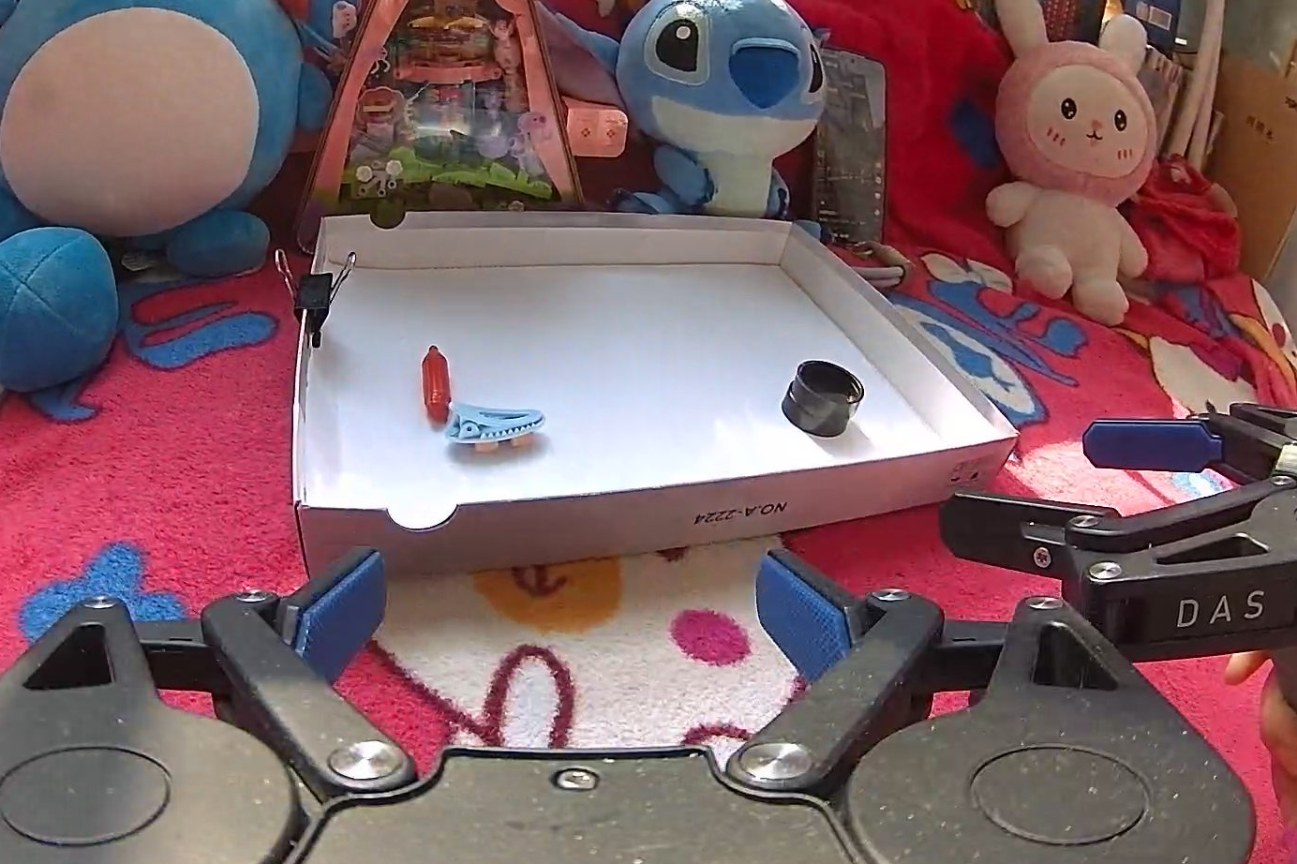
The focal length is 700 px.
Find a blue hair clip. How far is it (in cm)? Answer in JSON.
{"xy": [495, 426], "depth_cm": 26.6}
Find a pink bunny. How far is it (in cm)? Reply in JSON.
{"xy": [1078, 172], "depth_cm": 47.3}
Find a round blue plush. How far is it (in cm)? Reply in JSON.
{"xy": [121, 107], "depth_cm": 27.3}
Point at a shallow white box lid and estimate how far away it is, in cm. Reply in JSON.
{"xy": [628, 522], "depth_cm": 22.3}
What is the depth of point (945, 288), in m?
0.480
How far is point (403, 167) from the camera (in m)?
0.390
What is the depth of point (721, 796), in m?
0.055
